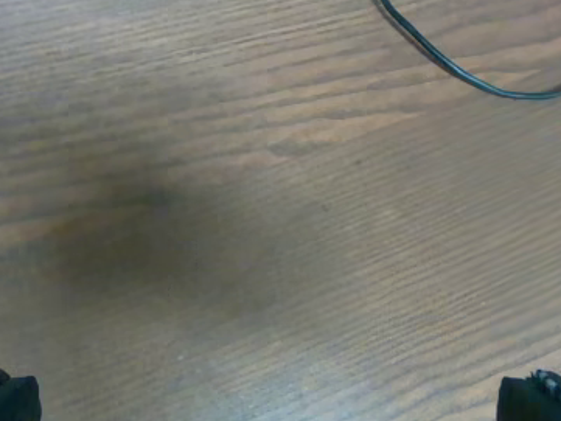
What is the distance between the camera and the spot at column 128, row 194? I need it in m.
0.285 m
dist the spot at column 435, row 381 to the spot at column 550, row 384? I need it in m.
0.198 m
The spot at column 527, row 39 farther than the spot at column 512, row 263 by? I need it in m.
0.070 m
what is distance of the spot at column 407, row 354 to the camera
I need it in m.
0.275 m
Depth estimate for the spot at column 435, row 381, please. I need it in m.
0.272 m
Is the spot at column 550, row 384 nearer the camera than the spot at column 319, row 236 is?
yes
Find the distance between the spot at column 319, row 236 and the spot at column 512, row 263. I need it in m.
0.119 m
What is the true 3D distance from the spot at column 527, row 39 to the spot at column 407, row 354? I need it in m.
0.254 m
